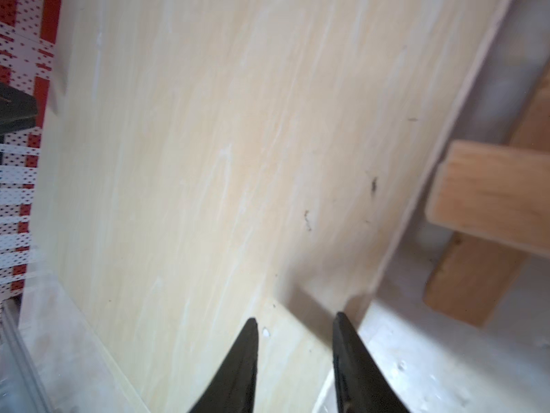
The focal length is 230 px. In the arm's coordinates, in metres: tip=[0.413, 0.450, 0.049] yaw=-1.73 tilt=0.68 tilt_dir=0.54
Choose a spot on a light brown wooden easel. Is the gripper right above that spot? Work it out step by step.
Light brown wooden easel: at (517, 201)
Spot straight below the gripper: (304, 323)
Error right in the image ≈ 0.065 m
Error up in the image ≈ 0.050 m
Image right, in the arm's axes = (cos(yaw), sin(yaw)) = (cos(-1.73), sin(-1.73)) = (-0.159, -0.987)
Image up, in the arm's axes = (-sin(yaw), cos(yaw)) = (0.987, -0.159)
Move = error right * image right + error up * image up = 0.065 * (-0.159, -0.987) + 0.050 * (0.987, -0.159) = (0.039, -0.072) m
Target = tip + move = (0.413, 0.450) + (0.039, -0.072) = (0.452, 0.378) m
Distance to move = sqrt(0.039^2 + (-0.072)^2) = 0.082 m
Lined up (within 0.02 m)? 0.082 >= 0.02, so no
